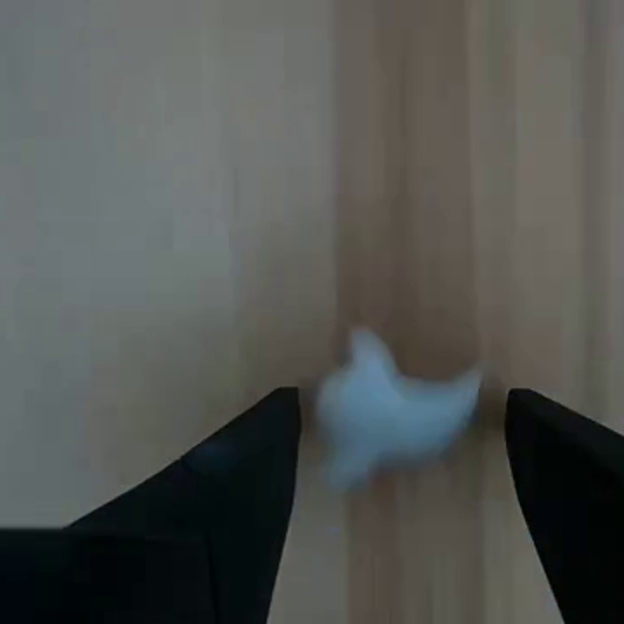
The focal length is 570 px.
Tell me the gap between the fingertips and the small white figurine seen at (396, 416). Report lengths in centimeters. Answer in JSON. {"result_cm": 0.8}
